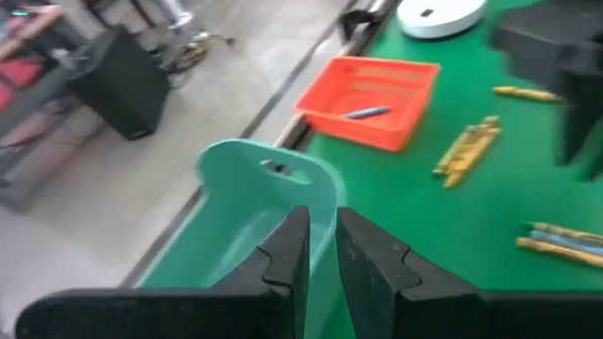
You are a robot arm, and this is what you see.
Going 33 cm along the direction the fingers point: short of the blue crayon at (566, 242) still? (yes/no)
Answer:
No
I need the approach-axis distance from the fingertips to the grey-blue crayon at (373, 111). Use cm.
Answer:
35.3 cm
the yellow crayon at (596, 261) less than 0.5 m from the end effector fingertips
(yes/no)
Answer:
Yes
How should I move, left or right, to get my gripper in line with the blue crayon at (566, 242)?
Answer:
Right
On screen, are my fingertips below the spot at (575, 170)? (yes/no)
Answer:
Yes
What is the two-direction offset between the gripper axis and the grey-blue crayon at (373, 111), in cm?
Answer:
9.8 cm to the right; 3.1 cm down
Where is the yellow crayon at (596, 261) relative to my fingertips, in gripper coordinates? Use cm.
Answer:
23.3 cm to the right; 10.8 cm down; 12.4 cm forward
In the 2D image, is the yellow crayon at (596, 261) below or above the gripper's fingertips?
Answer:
Below
